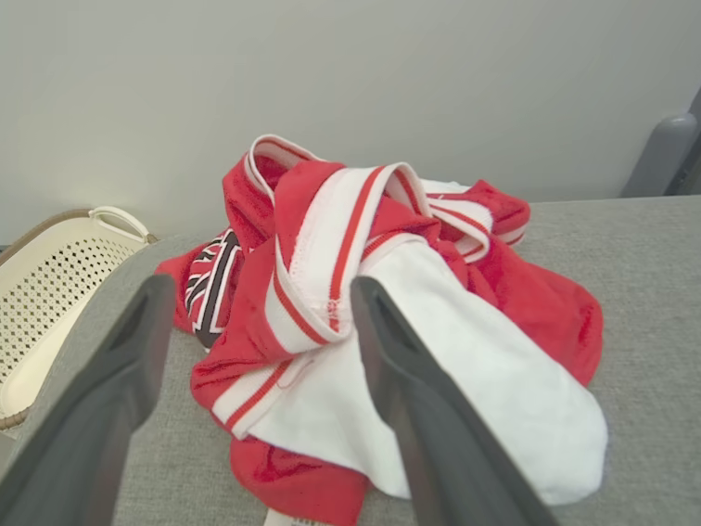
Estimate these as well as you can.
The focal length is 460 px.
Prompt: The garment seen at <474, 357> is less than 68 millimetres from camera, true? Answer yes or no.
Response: No

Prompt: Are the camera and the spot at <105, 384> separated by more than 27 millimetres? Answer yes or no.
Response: Yes

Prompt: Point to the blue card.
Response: Not in this picture

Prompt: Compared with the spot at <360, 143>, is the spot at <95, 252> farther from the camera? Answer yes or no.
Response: Yes

